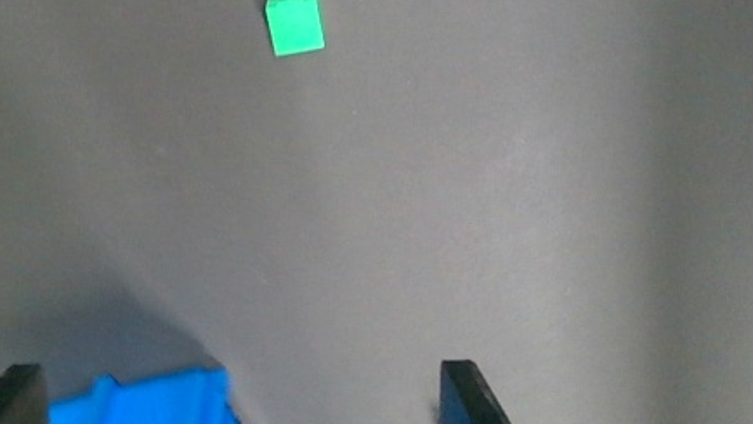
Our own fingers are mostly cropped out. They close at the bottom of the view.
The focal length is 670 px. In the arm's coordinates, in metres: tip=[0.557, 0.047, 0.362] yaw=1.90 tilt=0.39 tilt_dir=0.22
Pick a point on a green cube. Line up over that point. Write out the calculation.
Green cube: pixel (292, 9)
Spot straight below the gripper: (291, 18)
Error right in the picture ≈ 0.001 m
Error up in the picture ≈ 0.006 m
Picture right, in the arm's axes = (cos(yaw), sin(yaw)) = (cos(1.90), sin(1.90)) = (-0.323, 0.946)
Picture up, in the arm's axes = (-sin(yaw), cos(yaw)) = (-0.946, -0.323)
Move = error right × picture right + error up × picture up = 0.001 × (-0.323, 0.946) + 0.006 × (-0.946, -0.323) = (-0.006, -0.001) m
Goal = tip + move = (0.557, 0.047) + (-0.006, -0.001) = (0.551, 0.046) m
Length of the move = √((-0.006)² + (-0.001)²) = 0.006 m
Already lined up (within 0.02 m)? 0.006 < 0.02, so yes
